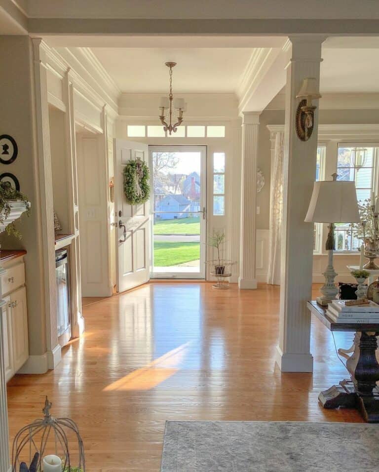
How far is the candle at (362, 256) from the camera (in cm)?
389.1
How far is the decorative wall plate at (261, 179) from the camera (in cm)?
610.5
